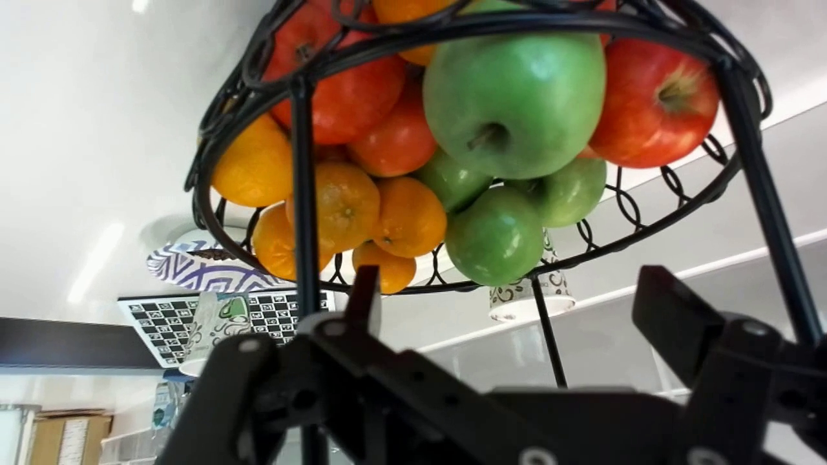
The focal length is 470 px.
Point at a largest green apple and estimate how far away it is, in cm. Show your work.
Pixel: (515, 84)
Edges: (425, 109), (602, 103)
Size in the image = √((602 - 425)² + (109 - 103)²) = 177 px
Actual size ≈ 6.7 cm
Distance = focal length · actual size / size in the image = 470 · 6.7 / 177 = 17.8 cm
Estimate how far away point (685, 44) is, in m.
0.17
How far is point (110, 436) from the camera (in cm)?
202.2
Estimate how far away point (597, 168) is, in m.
0.34
